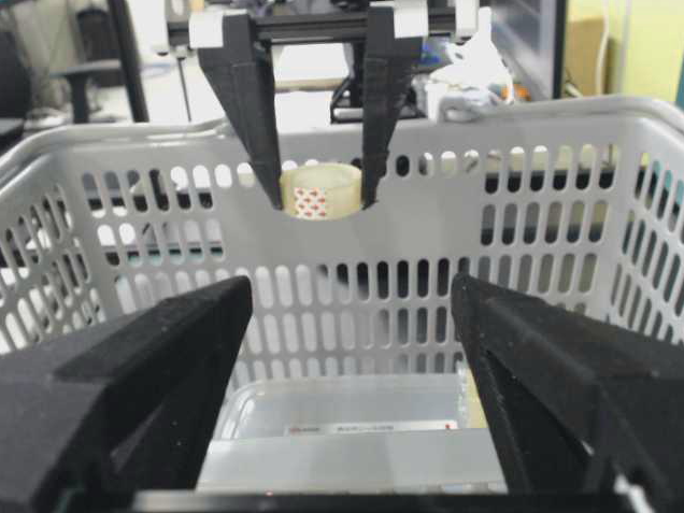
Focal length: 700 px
Check which of the shopping basket at pixel column 536, row 139 and the surface at column 309, row 179 is farther from the camera.
=> shopping basket at pixel column 536, row 139
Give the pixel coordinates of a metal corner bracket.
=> no metal corner bracket visible
Is the surface at column 414, row 231 nearer the camera than the surface at column 551, row 458, or is it the reverse?
=> surface at column 551, row 458
